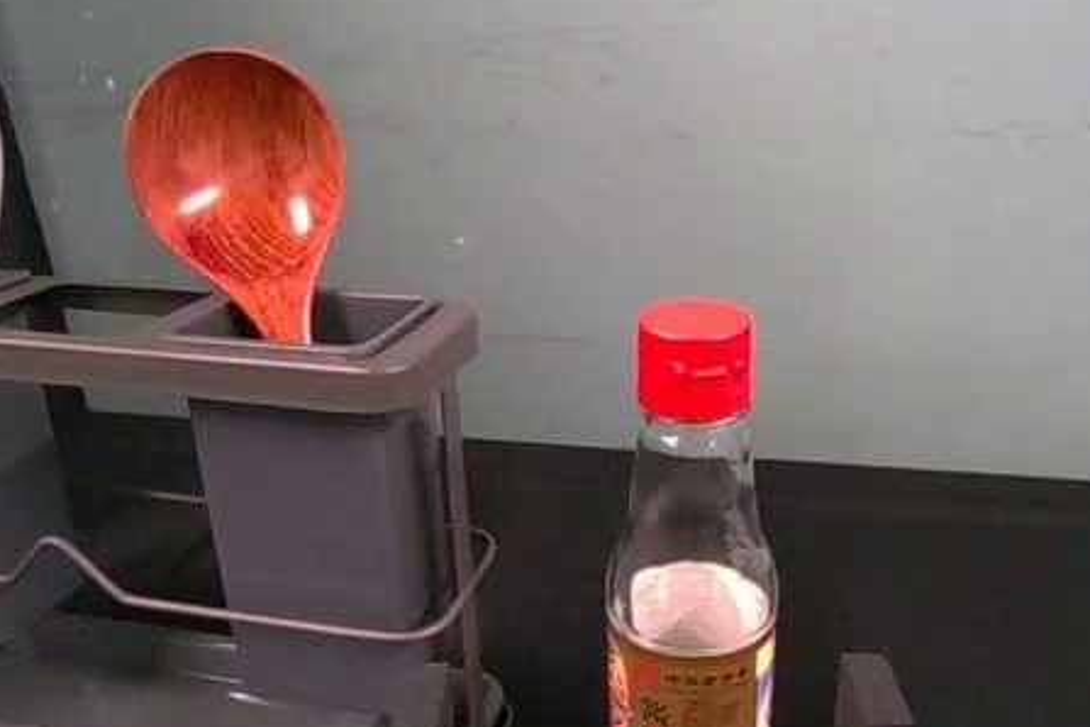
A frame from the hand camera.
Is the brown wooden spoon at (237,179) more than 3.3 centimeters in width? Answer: Yes.
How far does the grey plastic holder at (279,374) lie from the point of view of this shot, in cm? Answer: 24.2 centimeters.
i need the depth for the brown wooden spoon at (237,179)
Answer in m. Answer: 0.284 meters.
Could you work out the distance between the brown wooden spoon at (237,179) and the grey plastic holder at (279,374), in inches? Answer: 2.9 inches.
